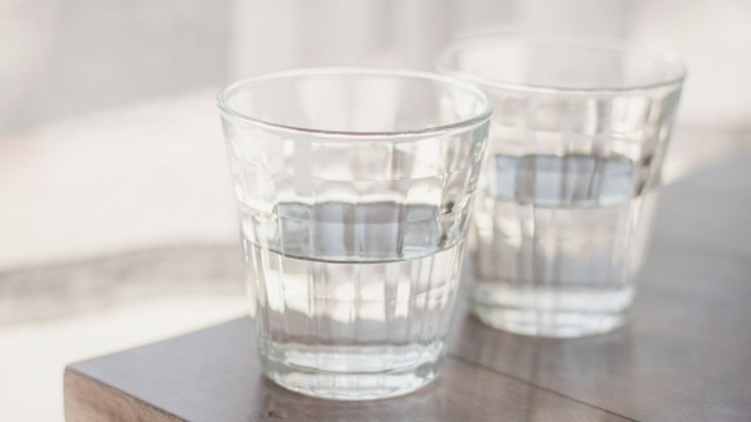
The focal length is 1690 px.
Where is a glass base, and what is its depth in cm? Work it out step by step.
Location: (351, 368)
Opposite edges: (263, 368), (437, 370)
Apparent size = √((437 − 263)² + (370 − 368)²) = 174 px
Real size ≈ 5.4 cm
Depth = focal length × real size / apparent size = 1690 × 5.4 / 174 = 52.4 cm
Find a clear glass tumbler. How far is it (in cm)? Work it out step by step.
Location: (354, 219)
Opposite edges: (349, 397), (358, 71)
Apparent size = √((358 − 349)² + (397 − 71)²) = 326 px
Real size ≈ 10.0 cm
Depth = focal length × real size / apparent size = 1690 × 10.0 / 326 = 51.8 cm
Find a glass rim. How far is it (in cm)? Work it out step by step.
Location: (358, 71)
Opposite edges: (216, 98), (491, 105)
Apparent size = √((491 − 216)² + (105 − 98)²) = 275 px
Real size ≈ 8.6 cm
Depth = focal length × real size / apparent size = 1690 × 8.6 / 275 = 52.9 cm
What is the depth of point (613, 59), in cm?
63.5
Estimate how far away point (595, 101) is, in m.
0.575
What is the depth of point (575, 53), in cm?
64.3
